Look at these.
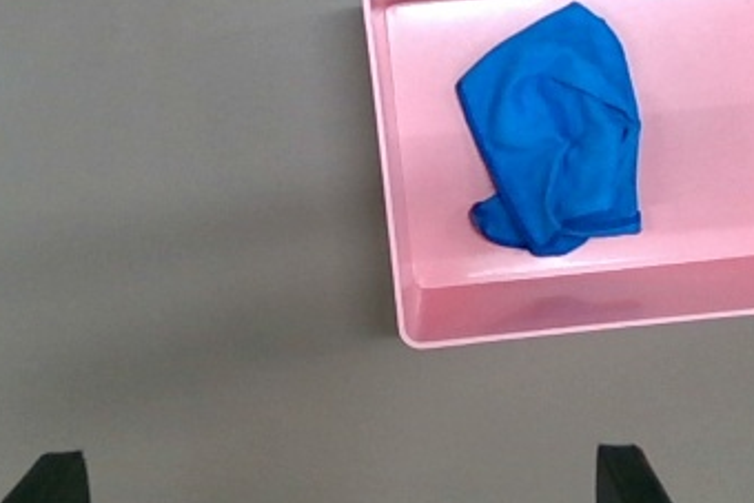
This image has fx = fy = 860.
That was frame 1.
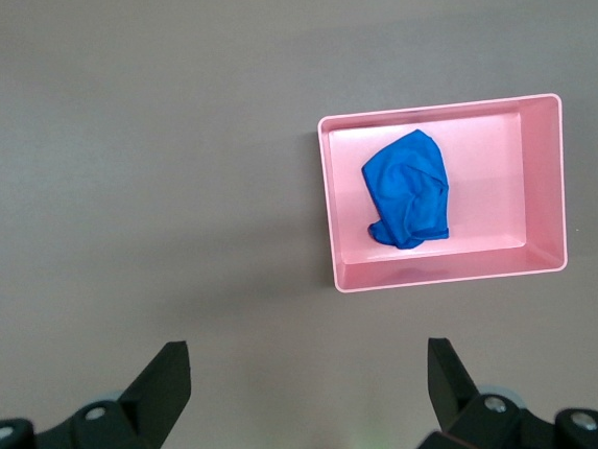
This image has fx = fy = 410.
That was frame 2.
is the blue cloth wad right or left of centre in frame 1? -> right
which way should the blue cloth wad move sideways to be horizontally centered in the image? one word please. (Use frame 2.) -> left
